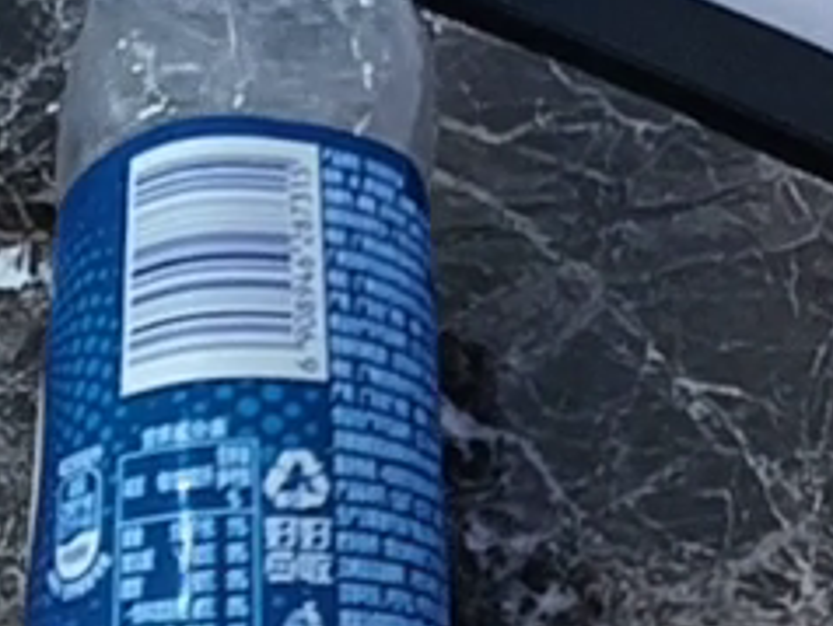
Operator: Say someone nudges the white barcode straight away from the middle of the picture. Would it slide right or left?
Robot: left
Operator: If a printed copy of the photo were rotated by 180 degrees twice, where would the white barcode be, right or left?
Robot: left
